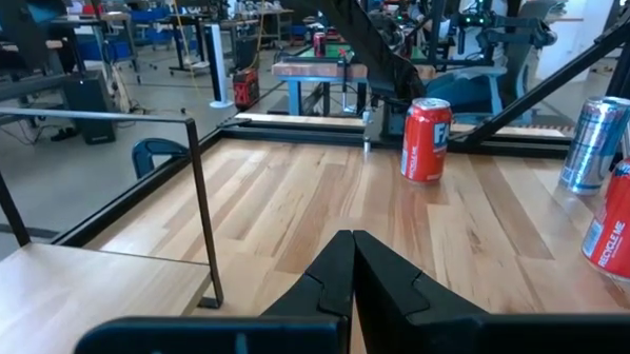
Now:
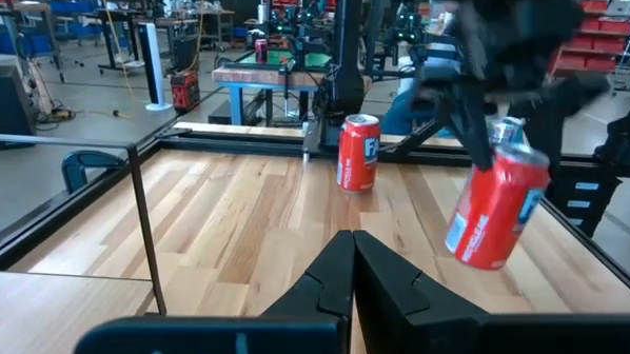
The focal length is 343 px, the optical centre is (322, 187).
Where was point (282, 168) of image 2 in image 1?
[342, 157]
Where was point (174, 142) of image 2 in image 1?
[234, 132]
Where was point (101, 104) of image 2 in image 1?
[171, 103]
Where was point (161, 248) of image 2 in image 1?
[220, 233]
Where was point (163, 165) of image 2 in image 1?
[224, 154]
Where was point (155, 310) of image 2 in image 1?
[212, 295]
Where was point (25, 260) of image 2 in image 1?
[98, 239]
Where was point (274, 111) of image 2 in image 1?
[331, 105]
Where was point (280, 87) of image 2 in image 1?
[339, 80]
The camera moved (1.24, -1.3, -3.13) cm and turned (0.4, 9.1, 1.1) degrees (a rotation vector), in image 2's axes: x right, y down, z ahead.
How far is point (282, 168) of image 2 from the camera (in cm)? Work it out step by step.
In image 1: (342, 157)
Lens distortion: small
With the camera's turn undone = (342, 157) rotated by (-0.4, -9.1, -1.1) degrees = (287, 159)
Disparity in y = 159 - 168 = -9 px, too small to triangulate
Depth by eye ≈ 66.6 cm
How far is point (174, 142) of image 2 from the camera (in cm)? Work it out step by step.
In image 1: (234, 132)
Lens distortion: small
With the camera's turn undone = (234, 132) rotated by (-0.4, -9.1, -1.1) degrees = (172, 134)
Disparity in y = 134 - 142 = -8 px, too small to triangulate
Depth by eye ≈ 72.4 cm
